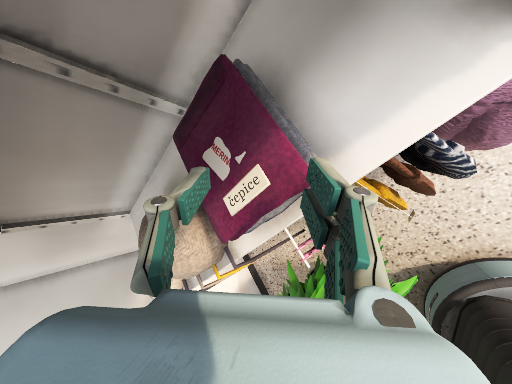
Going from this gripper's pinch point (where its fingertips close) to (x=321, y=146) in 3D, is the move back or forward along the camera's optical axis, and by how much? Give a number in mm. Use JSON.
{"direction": "forward", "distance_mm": 97}

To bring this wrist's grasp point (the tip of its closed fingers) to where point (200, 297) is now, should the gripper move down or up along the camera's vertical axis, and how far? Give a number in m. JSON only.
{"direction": "down", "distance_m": 0.026}

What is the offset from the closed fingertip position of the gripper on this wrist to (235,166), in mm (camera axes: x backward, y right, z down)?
(-90, -26, -30)

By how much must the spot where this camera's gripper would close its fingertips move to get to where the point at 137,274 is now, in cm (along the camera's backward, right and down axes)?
(6.9, -4.1, 3.0)

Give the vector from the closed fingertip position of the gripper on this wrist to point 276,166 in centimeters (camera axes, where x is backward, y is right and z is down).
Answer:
(-5.7, 2.1, -2.5)

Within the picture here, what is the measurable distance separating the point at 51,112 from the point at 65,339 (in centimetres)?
41.5

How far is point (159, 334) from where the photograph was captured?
0.101 feet

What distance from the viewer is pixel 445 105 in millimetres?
163

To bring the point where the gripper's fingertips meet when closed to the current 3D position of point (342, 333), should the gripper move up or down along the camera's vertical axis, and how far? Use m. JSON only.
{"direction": "down", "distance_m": 0.027}

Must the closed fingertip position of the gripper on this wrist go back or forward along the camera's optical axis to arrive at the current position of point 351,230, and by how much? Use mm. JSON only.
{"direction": "back", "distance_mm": 64}

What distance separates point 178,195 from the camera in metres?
0.10

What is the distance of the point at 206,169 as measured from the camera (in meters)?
0.14

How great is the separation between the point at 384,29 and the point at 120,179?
0.58 meters

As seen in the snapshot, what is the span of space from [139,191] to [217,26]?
18.62 inches

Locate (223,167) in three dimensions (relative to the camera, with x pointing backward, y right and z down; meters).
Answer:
(-0.232, -0.042, -0.032)

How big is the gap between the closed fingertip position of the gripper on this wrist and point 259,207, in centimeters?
7.5

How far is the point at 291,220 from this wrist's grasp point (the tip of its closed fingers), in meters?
0.14

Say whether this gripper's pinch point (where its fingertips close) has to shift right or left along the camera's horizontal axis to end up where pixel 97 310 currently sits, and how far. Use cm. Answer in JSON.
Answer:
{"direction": "left", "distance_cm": 3.2}

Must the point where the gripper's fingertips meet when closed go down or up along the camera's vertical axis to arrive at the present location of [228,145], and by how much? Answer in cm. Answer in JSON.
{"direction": "up", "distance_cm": 5.7}

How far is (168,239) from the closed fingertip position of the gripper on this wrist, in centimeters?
7.0
